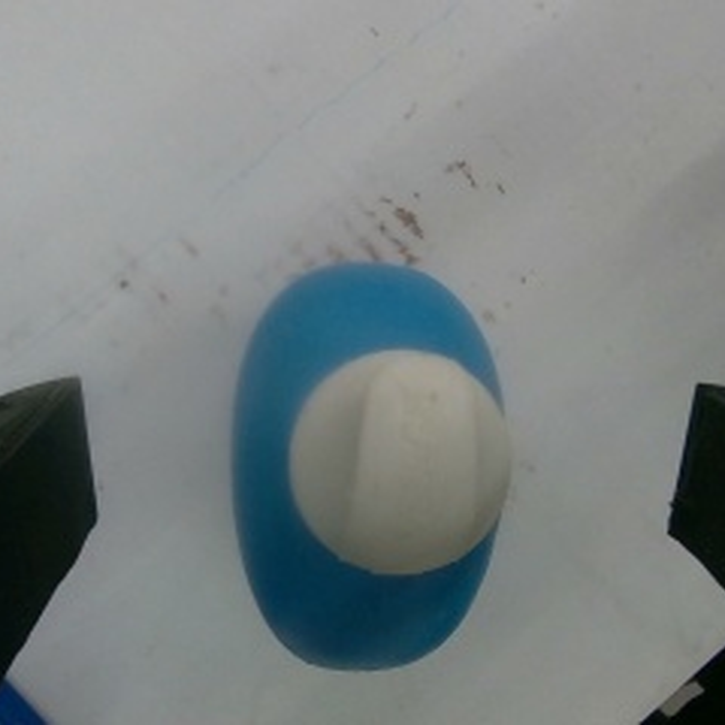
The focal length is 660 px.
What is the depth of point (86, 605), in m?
0.270
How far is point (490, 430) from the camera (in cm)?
8.9
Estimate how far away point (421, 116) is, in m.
0.284
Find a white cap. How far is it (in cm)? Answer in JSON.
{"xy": [400, 439], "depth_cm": 8.4}
